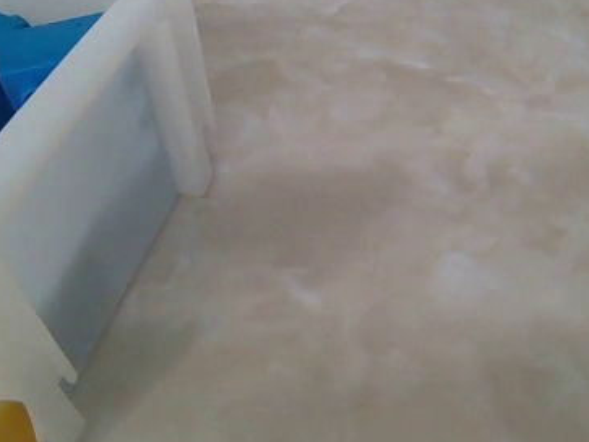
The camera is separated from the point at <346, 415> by 17.0 cm.
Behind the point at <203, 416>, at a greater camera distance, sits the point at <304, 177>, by 5.3 cm.
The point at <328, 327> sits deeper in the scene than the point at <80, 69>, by 4.2 cm.
